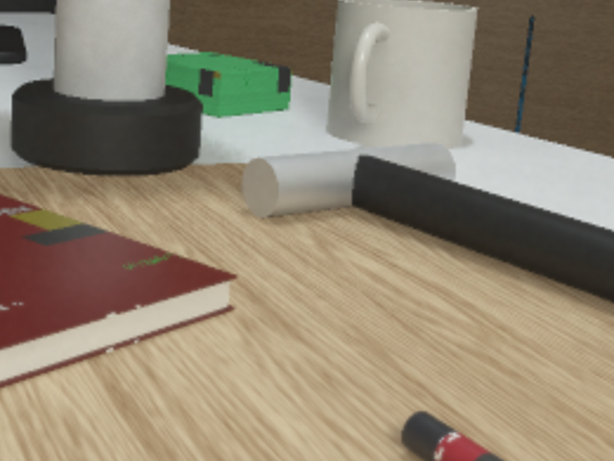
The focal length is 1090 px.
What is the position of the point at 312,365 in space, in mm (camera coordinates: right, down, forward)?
(1, 40, 329)

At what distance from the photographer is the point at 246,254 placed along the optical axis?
430 mm

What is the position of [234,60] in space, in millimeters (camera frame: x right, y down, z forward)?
(-52, -122, 776)

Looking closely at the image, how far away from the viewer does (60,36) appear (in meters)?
0.542

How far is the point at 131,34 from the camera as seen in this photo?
0.534 meters

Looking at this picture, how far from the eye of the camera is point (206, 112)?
0.724m

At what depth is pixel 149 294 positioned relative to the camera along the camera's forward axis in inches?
13.34

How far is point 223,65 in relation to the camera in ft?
2.448

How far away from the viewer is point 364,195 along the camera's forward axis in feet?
1.618

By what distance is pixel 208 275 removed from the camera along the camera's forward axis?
1.188 feet

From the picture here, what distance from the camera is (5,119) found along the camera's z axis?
2.143 feet

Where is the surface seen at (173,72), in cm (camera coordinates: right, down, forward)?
(-9.1, -10.8, 73.8)

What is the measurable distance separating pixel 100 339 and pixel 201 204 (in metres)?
0.181
